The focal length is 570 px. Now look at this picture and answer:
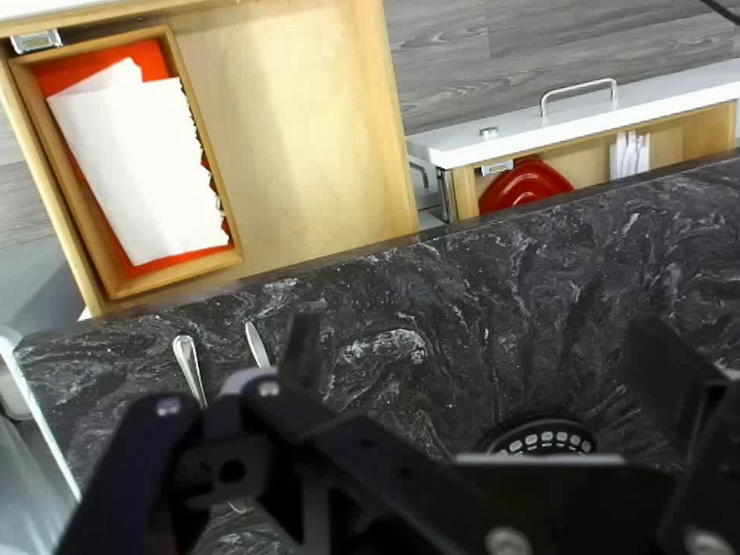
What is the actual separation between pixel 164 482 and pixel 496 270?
574 mm

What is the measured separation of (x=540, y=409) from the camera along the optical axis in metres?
0.713

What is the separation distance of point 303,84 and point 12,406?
824 millimetres

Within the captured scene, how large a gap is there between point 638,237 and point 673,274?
7.8 centimetres

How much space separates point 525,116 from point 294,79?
0.974ft

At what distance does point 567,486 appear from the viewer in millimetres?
91

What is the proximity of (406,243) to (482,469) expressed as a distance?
0.513 m

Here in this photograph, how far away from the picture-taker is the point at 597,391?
727 mm

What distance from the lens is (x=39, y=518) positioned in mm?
832

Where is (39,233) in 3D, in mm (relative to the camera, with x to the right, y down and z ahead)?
(-759, -100, 1300)

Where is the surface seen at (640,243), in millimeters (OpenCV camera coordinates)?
(321, -41, 670)

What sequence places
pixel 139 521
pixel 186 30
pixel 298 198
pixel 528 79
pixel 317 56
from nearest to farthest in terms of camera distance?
pixel 139 521 → pixel 186 30 → pixel 317 56 → pixel 298 198 → pixel 528 79

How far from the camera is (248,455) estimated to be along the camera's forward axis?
11.4 cm

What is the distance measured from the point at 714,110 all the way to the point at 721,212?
152 mm

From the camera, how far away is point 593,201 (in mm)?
637

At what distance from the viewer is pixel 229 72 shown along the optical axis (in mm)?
644

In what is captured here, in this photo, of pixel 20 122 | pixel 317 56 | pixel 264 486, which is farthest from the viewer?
pixel 317 56

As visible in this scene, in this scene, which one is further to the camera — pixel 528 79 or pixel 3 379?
pixel 528 79

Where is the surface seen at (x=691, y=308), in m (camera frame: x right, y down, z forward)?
(0.410, 0.040, 0.722)

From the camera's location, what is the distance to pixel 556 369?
2.292ft

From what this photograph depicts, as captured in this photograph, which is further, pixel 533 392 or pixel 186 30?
pixel 533 392

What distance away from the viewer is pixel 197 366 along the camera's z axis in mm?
579
